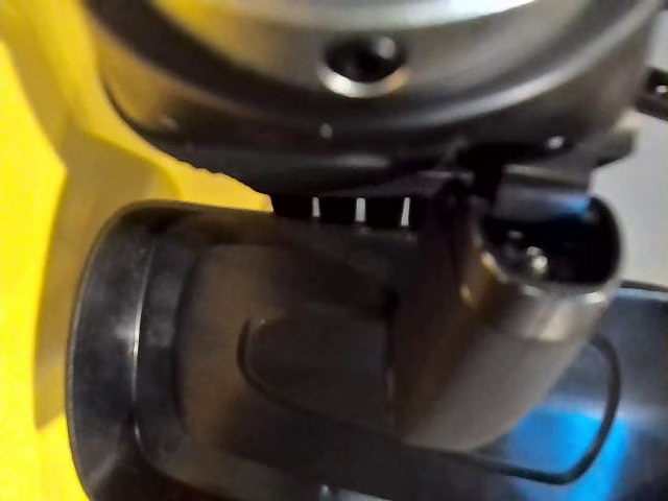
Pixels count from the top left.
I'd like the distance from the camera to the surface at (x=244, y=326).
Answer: 121 millimetres
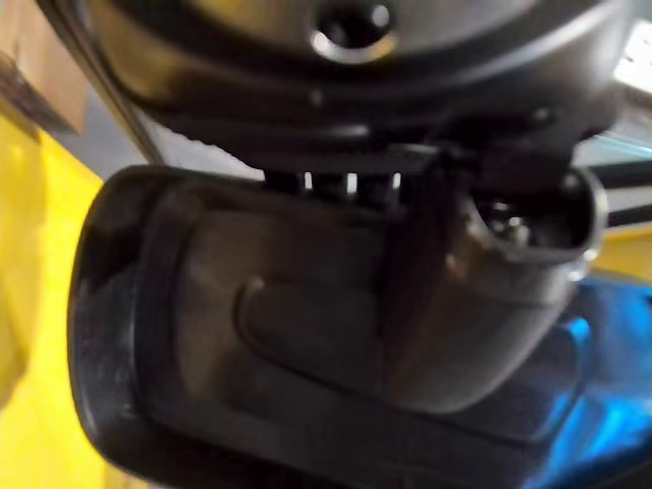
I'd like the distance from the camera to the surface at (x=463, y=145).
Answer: 53 millimetres
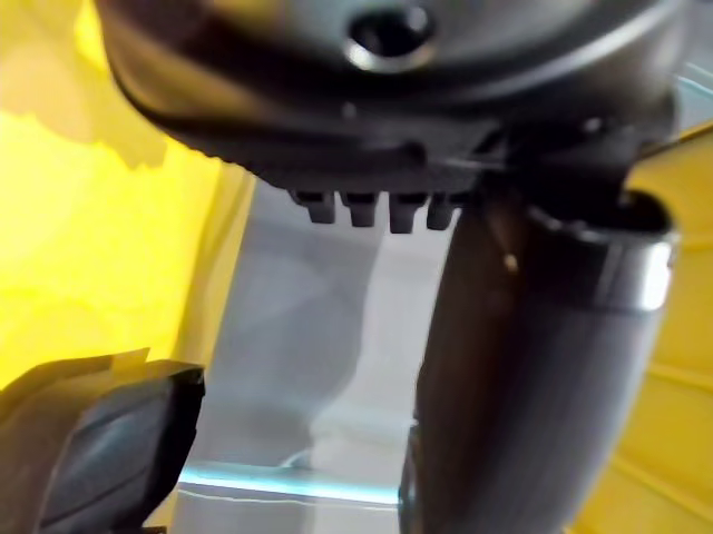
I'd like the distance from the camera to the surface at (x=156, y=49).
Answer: 42 millimetres
